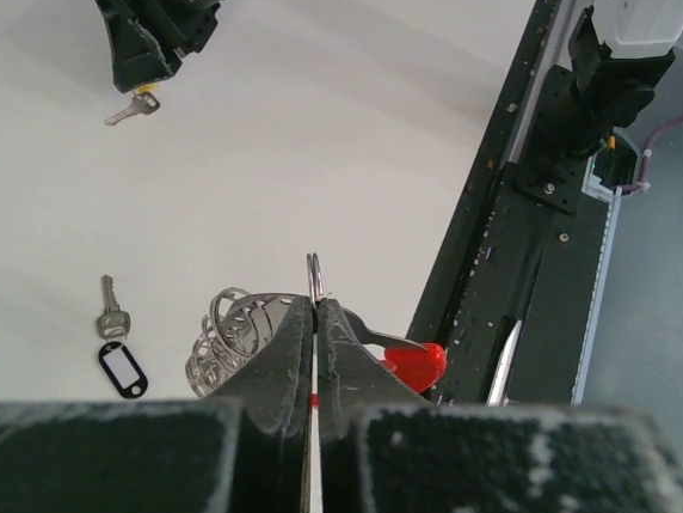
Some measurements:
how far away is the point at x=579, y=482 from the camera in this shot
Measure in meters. Roughly 0.032 m.
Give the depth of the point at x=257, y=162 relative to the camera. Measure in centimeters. Its depth is about 48.6 cm.
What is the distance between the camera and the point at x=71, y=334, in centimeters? Around 38.7 cm.
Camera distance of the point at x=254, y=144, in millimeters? The point at x=254, y=144 sits about 493 mm away.
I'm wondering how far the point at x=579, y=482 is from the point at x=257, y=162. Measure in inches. It's about 18.7 in.
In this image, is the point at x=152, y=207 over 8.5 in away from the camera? Yes
